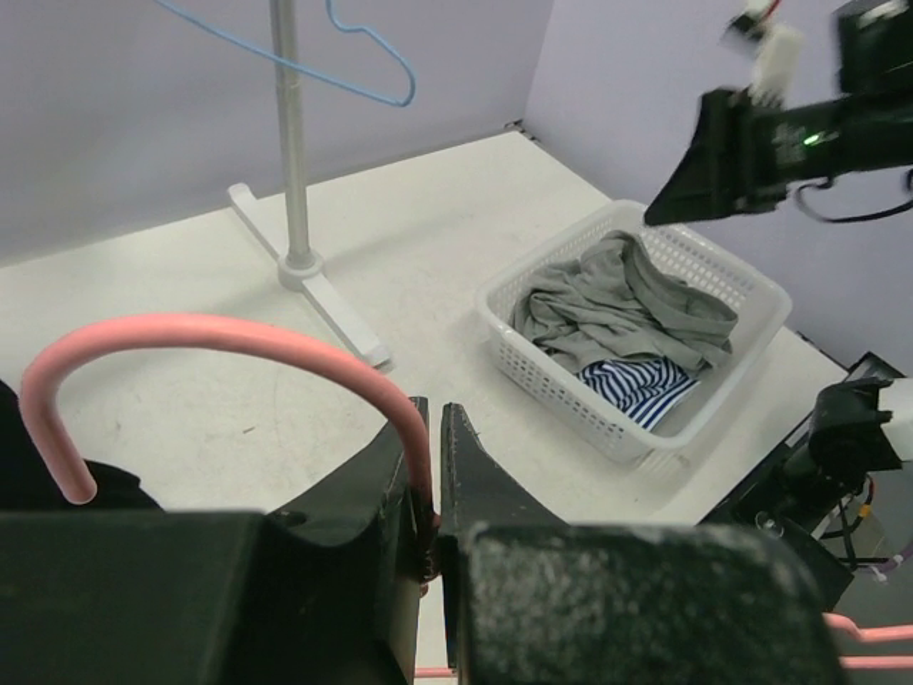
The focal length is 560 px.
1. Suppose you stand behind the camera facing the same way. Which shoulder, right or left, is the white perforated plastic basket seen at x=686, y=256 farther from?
left
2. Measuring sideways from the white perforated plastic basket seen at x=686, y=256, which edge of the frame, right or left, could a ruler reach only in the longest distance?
left
